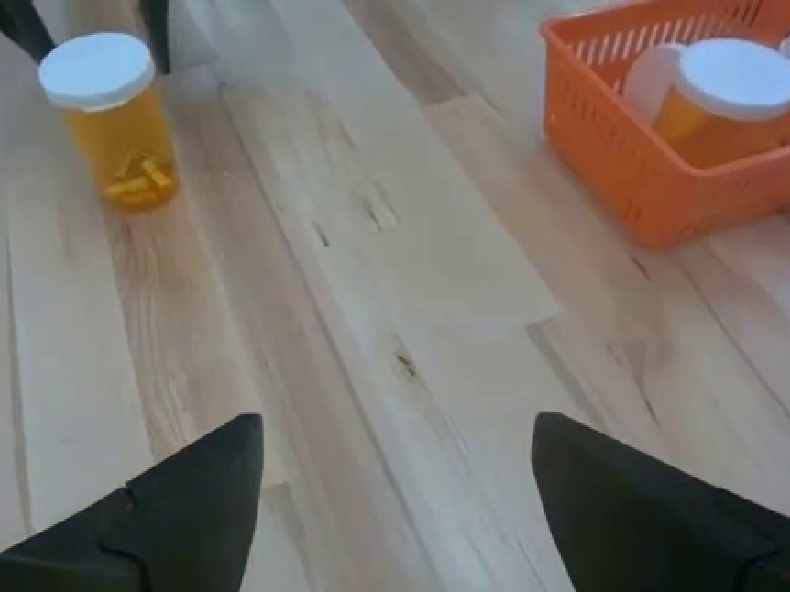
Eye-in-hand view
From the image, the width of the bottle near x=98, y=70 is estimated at 0.039 m.
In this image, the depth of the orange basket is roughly 0.233 m.
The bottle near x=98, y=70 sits 0.237 m from the camera.
